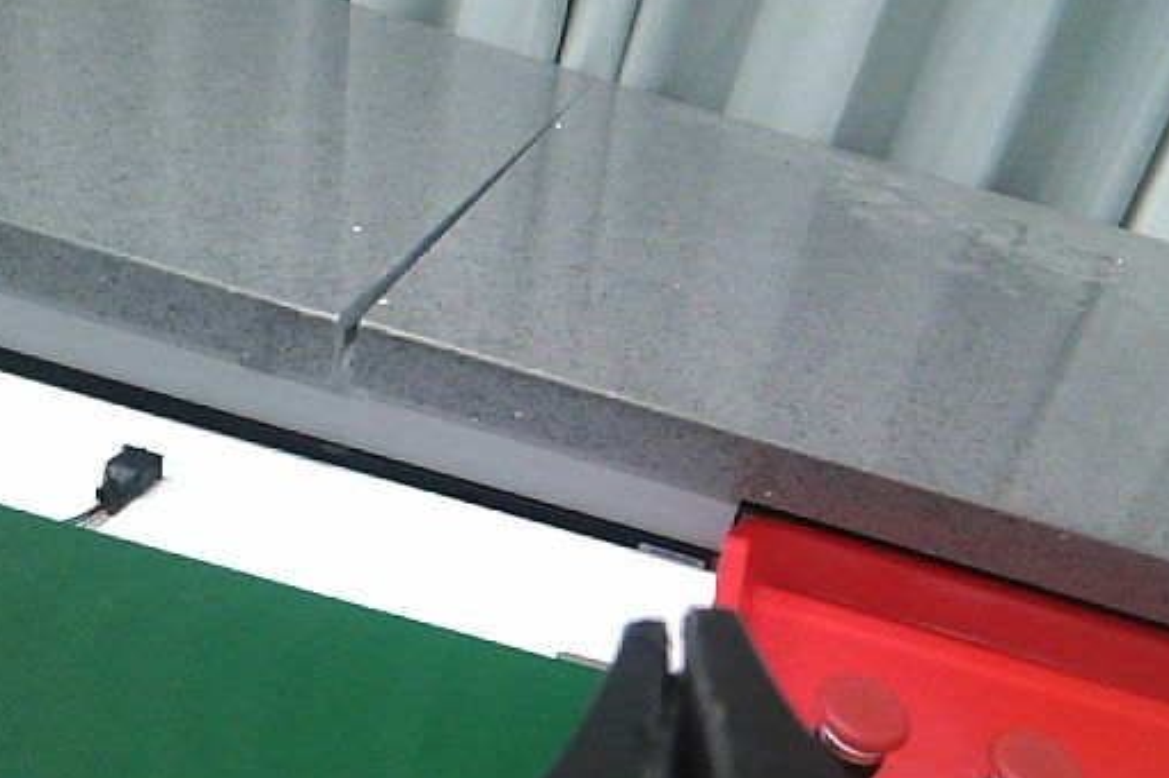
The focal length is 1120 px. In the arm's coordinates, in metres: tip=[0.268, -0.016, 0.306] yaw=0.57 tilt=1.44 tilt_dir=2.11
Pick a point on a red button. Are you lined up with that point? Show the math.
Red button: pixel (865, 717)
Going straight down, the gripper lands: below the picture
Error right in the picture ≈ 0.115 m
Error up in the picture ≈ 0.239 m
Picture right, in the arm's axes = (cos(yaw), sin(yaw)) = (cos(0.57), sin(0.57)) = (0.842, 0.540)
Picture up, in the arm's axes = (-sin(yaw), cos(yaw)) = (-0.540, 0.842)
Move = error right × picture right + error up × picture up = 0.115 × (0.842, 0.540) + 0.239 × (-0.540, 0.842) = (-0.032, 0.263) m
New position = tip + move = (0.268, -0.016) + (-0.032, 0.263) = (0.236, 0.247) m
Length of the move = √((-0.032)² + 0.263²) = 0.265 m
Lined up (within 0.02 m)? 0.265 ≥ 0.02, so no
